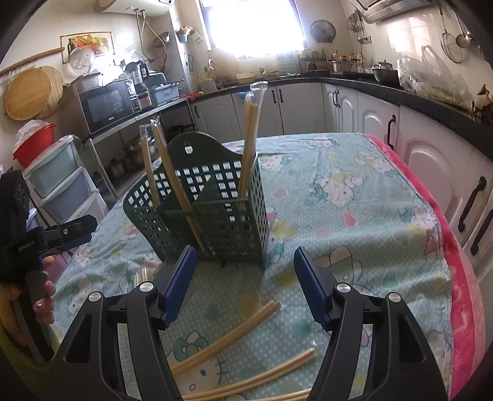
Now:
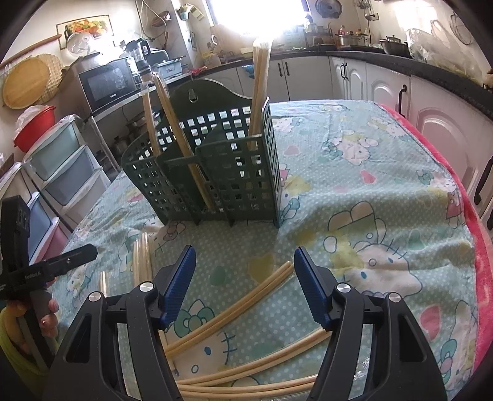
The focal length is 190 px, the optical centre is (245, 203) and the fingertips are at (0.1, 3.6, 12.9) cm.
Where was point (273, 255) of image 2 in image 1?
[258, 295]
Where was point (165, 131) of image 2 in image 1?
[162, 176]
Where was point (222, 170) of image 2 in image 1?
[215, 224]
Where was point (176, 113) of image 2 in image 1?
[173, 161]
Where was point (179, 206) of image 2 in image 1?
[176, 247]
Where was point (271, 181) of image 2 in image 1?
[258, 234]
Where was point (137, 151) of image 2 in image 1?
[137, 194]
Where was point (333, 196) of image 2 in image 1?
[315, 242]
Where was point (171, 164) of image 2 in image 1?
[170, 214]
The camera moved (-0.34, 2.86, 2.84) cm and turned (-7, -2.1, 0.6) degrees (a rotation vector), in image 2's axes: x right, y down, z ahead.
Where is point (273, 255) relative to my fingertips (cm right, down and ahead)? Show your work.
Same point in image 1: (258, 295)
Lens distortion: too large to triangulate
Depth by eye ≈ 18.1 cm
Right of the camera ≈ 2.8 cm
Down from the camera ≈ 5.2 cm
Offset = (right, down, depth) − fingertips = (2.8, 5.2, 18.1) − (0.1, 3.6, 12.9) = (2.7, 1.6, 5.2) cm
Between the fingers? no
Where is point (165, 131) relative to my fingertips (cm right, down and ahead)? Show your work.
Same point in image 1: (162, 176)
Lens distortion: too large to triangulate
Depth by eye ≈ 23.5 cm
Right of the camera ≈ -11.1 cm
Down from the camera ≈ -9.9 cm
Offset = (right, down, depth) − fingertips = (-11.1, -9.9, 23.5) − (0.1, 3.6, 12.9) = (-11.2, -13.5, 10.6) cm
Between the fingers? no
